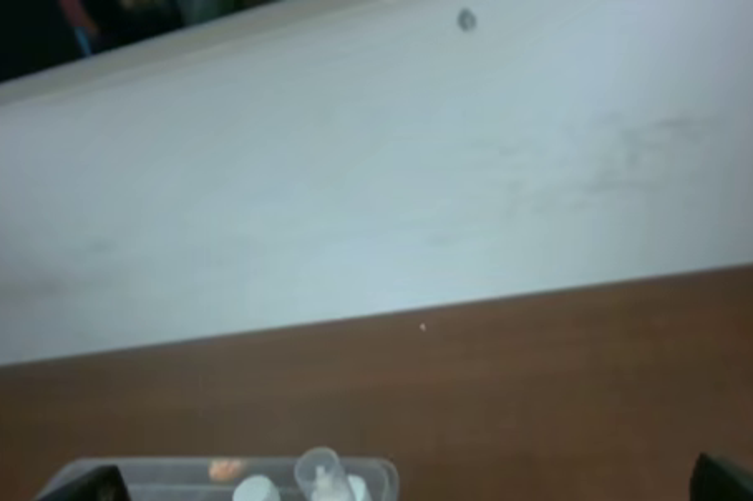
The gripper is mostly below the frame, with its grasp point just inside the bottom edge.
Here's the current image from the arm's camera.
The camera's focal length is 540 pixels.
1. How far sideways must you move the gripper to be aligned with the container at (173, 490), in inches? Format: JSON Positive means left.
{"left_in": 7.4}
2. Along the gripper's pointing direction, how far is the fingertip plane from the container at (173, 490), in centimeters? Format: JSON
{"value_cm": 28.1}
